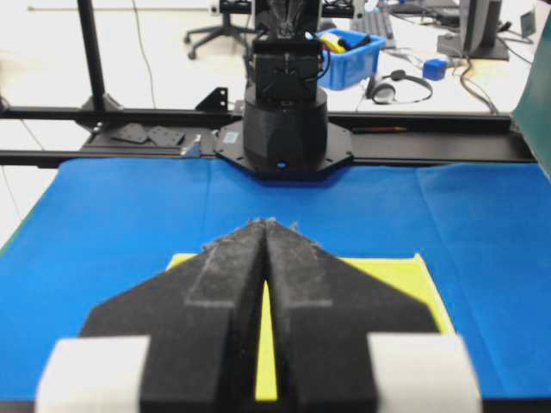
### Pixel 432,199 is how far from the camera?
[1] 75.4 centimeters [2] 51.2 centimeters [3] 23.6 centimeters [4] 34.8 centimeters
[1]

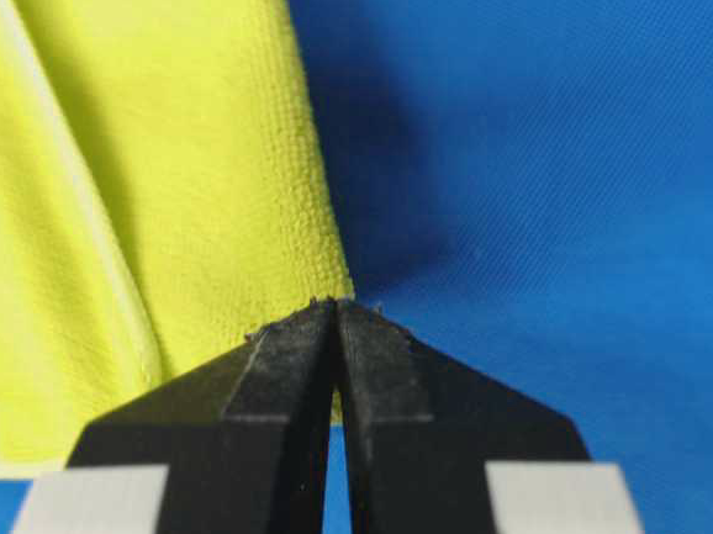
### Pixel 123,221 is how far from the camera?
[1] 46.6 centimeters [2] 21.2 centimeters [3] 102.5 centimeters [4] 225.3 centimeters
[2]

